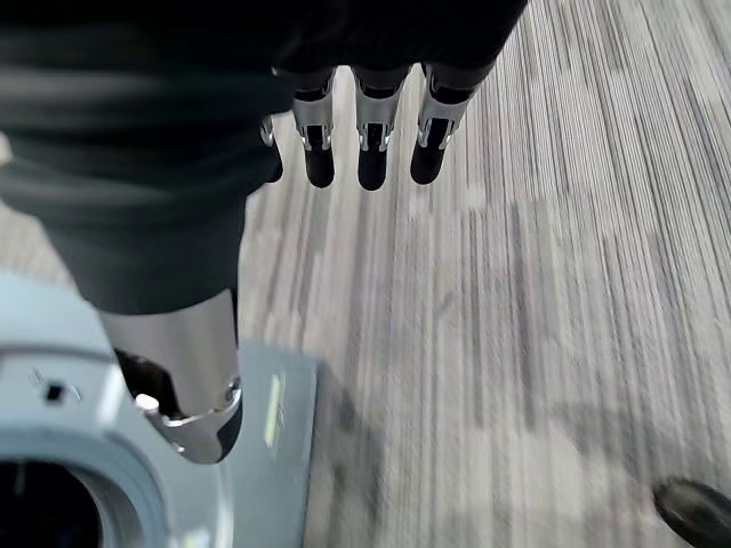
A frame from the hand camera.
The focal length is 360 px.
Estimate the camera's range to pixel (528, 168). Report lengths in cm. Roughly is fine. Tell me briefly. The image puts pixel (528, 168) at a depth of 67 centimetres.
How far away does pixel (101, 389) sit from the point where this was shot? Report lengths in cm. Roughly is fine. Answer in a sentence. The estimated depth of pixel (101, 389) from the camera is 31 centimetres.
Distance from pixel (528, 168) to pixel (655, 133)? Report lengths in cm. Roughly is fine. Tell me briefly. From pixel (655, 133) to pixel (528, 168) it is 20 centimetres.
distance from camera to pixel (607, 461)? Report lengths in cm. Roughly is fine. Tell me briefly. Pixel (607, 461) is at a depth of 48 centimetres.
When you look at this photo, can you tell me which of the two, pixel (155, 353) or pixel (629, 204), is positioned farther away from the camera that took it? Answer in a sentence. Of pixel (155, 353) and pixel (629, 204), the one sitting further away is pixel (629, 204).
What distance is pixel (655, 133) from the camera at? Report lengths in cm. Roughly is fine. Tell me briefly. From the lens, pixel (655, 133) is about 60 centimetres away.
